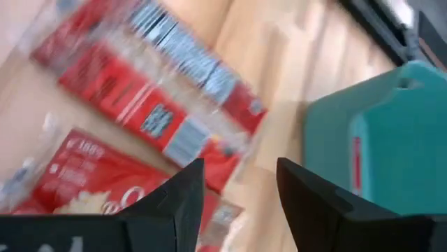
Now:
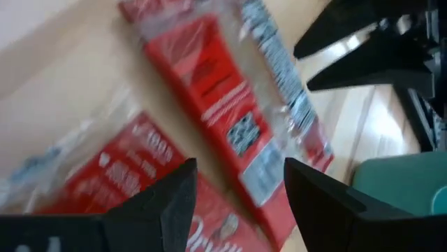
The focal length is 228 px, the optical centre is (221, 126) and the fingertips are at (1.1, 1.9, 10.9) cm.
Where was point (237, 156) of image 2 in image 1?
[156, 138]
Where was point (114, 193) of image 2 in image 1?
[70, 187]
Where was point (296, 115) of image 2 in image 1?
[212, 86]
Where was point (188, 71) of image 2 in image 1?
[94, 91]
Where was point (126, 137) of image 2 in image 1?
[64, 150]
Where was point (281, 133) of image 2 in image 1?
[195, 110]
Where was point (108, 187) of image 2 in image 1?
[64, 184]
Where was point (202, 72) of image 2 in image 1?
[108, 88]
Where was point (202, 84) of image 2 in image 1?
[110, 96]
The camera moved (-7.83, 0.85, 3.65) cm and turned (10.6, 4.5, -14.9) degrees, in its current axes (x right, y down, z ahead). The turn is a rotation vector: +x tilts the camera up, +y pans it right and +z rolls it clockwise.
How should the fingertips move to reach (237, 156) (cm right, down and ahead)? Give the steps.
Same point in image 1: (156, 138)
Lens distortion: small
Corrected for the turn = (156, 138) rotated by (-10.6, -4.5, 14.9) degrees = (128, 161)
Disparity in x = 128 - 237 = -109 px
Pixels from centre = 128 - 221 = -93 px
Depth = (focal length × move right - pixels from centre × move ahead) / disparity = (228 × (-7.83) - (-93) × 3.65) / (-109) = (-1785.24 - (-339.45)) / (-109) = -1445.79 / (-109) = 13.3 cm
Right of the camera = (x - centre x) × depth / focal length = (237 - 221) × 13.3 / 228 = 0.9 cm
Down from the camera = (y - centre y) × depth / focal length = (156 - 126) × 13.3 / 228 = 1.8 cm
Offset = (right, down, depth) - fingertips = (0.9, 1.8, 13.3) - (1.1, 1.9, 10.9) = (-0.2, -0.1, 2.4) cm
Would closing now pinch that exact spot? no
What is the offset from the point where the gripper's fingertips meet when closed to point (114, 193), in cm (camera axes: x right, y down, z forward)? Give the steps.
Same point in image 1: (70, 187)
Lens distortion: small
Corrected for the turn = (70, 187) rotated by (-10.6, -4.5, 14.9) degrees = (15, 190)
Disparity in x = 15 - 114 = -99 px
Pixels from centre = 15 - 221 = -206 px
Depth = (focal length × move right - pixels from centre × move ahead) / disparity = (228 × (-7.83) - (-206) × 3.65) / (-99) = (-1785.24 - (-751.9)) / (-99) = -1033.34 / (-99) = 10.4 cm
Right of the camera = (x - centre x) × depth / focal length = (114 - 221) × 10.4 / 228 = -4.9 cm
Down from the camera = (y - centre y) × depth / focal length = (193 - 126) × 10.4 / 228 = 3.1 cm
Offset = (right, down, depth) - fingertips = (-4.9, 3.1, 10.4) - (1.1, 1.9, 10.9) = (-6.0, 1.2, -0.5) cm
Would closing now pinch that exact spot? no
